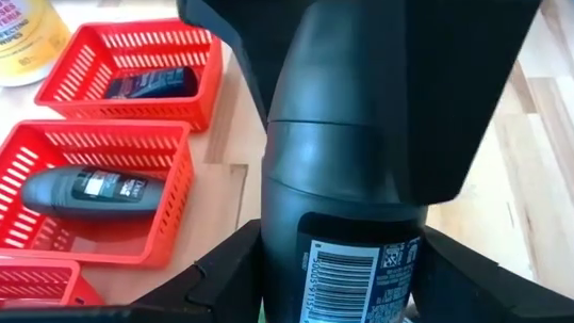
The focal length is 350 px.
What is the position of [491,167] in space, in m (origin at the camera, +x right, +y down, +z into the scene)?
(0.175, 0.005, 0.285)

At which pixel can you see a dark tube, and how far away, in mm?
(151,84), 353 mm

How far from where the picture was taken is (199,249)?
273 mm

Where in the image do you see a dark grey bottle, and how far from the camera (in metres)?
(349,211), 0.073 metres

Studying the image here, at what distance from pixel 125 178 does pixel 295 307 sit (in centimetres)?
23.8

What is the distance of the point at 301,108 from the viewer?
0.08 m

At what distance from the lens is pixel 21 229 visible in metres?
0.28

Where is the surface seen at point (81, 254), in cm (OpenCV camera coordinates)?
(-13.0, 5.9, 22.1)

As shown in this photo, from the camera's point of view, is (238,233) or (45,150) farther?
(45,150)

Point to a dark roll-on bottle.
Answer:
[93, 189]

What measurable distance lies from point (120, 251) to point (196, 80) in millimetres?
178

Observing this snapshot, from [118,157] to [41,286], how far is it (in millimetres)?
115

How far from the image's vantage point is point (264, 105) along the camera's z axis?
0.12 metres

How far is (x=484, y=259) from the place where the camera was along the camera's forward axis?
76mm

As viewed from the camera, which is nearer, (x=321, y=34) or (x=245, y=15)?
(x=321, y=34)

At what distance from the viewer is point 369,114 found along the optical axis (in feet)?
0.23

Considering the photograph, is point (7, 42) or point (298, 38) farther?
point (7, 42)

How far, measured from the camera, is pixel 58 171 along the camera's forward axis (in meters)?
0.28

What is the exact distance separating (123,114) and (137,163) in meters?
0.04

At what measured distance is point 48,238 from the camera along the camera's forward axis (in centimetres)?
29.0
